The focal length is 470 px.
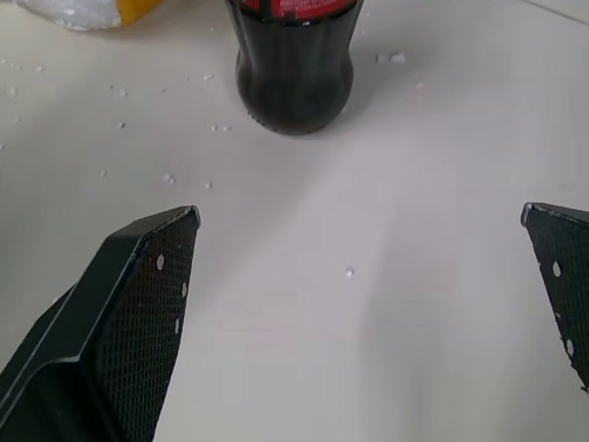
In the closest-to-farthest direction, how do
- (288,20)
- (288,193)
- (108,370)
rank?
(108,370), (288,20), (288,193)

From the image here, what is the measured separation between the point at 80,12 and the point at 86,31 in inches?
1.48

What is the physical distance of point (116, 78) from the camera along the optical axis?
0.248 metres

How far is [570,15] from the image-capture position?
28.0 centimetres

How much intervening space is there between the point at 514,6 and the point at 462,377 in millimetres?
227

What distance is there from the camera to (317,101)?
21.2 centimetres

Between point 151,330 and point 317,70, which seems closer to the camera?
point 151,330

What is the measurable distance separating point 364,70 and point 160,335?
0.693 feet

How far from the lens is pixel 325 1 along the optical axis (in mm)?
163

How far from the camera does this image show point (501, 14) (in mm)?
276

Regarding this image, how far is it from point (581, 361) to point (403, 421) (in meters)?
0.113

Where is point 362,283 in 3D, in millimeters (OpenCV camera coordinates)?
(30, 27, 205)

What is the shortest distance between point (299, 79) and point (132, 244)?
14.2 centimetres

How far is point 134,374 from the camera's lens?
0.069 metres

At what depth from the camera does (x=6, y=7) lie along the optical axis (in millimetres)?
259

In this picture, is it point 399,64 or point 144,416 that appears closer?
point 144,416

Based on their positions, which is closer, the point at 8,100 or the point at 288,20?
the point at 288,20

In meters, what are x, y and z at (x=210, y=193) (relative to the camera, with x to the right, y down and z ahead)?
(-0.040, -0.013, 0.223)

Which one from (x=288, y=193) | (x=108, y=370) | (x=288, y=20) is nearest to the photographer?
(x=108, y=370)

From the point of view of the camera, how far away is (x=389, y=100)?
0.246 m

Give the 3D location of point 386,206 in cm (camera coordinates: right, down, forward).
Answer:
(4.4, -0.7, 22.2)

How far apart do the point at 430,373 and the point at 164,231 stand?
0.473 ft

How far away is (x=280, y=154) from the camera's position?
0.233 meters
